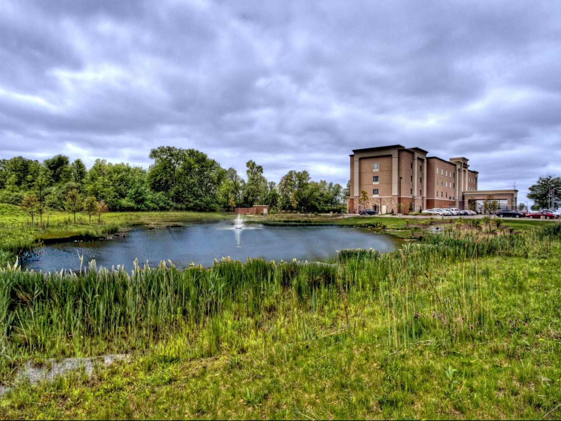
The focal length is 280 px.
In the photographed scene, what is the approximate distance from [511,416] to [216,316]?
5.30 meters

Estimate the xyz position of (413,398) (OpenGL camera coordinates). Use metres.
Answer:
(1.58, -2.25, -3.41)

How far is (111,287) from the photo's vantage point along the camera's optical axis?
6.92 meters

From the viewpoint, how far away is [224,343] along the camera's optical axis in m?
5.42

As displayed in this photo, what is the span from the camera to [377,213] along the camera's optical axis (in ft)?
177

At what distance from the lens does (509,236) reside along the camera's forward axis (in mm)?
14683

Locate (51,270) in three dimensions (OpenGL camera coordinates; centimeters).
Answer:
(-1159, -302, -1386)

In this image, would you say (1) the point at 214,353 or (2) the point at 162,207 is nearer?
(1) the point at 214,353

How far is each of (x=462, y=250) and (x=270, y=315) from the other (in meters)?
10.3

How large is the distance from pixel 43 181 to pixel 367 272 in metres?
68.2

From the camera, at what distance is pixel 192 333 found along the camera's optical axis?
6023 millimetres

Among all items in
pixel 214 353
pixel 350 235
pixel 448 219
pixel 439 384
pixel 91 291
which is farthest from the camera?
pixel 448 219

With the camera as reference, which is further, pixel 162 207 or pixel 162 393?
pixel 162 207

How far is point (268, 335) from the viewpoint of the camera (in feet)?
18.5

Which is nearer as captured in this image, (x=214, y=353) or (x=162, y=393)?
(x=162, y=393)

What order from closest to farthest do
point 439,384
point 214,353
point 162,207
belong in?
point 439,384 < point 214,353 < point 162,207

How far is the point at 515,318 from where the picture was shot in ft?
18.2

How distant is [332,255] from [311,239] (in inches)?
367

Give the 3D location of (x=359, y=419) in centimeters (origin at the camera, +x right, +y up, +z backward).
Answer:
(86, -229, -310)

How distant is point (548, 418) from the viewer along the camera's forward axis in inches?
117

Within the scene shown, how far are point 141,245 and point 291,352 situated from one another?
21525mm

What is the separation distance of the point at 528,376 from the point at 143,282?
766 centimetres

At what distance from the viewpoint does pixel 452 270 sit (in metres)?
10.0
